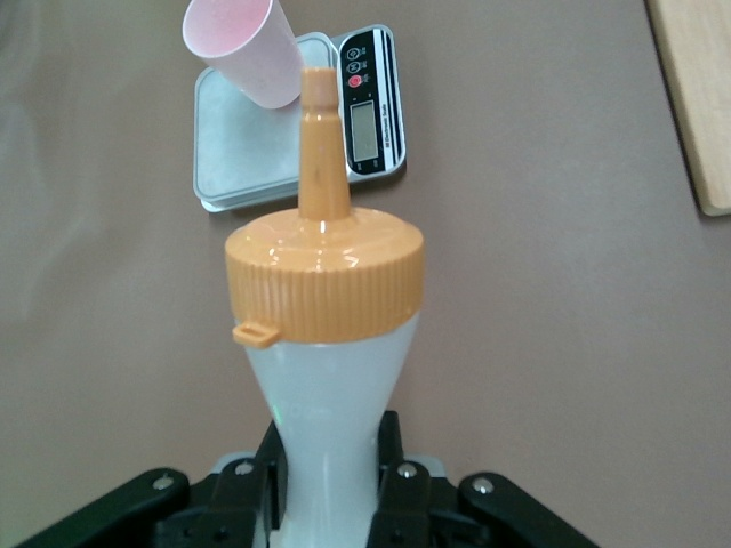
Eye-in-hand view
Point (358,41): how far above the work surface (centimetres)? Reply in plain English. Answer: Point (358,41) is 2.1 centimetres above the work surface.
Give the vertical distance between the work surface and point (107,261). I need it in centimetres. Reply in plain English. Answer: Relative to the work surface, the height of point (107,261) is 0.0 centimetres.
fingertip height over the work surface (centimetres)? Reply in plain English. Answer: The fingertips are 19.0 centimetres off the work surface.
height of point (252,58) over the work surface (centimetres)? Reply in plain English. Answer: Measured up from the work surface, point (252,58) is at 10.9 centimetres.
